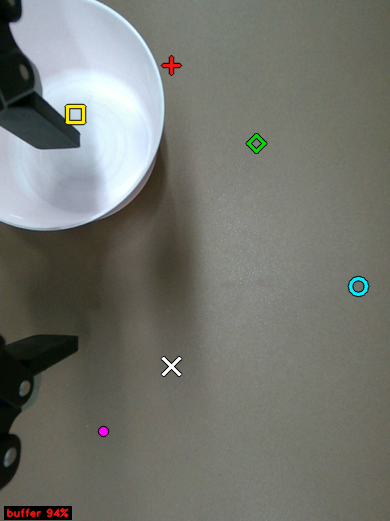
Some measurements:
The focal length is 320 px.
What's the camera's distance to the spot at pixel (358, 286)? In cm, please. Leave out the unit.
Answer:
19.2
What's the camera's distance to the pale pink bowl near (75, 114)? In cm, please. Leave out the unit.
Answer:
20.1
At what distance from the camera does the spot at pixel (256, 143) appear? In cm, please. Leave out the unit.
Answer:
19.6
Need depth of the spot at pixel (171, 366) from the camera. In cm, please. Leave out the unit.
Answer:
19.7
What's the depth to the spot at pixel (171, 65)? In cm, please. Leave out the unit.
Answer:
19.9
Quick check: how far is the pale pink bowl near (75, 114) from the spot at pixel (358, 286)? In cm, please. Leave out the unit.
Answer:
20.8
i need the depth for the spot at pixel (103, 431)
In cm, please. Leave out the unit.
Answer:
19.9
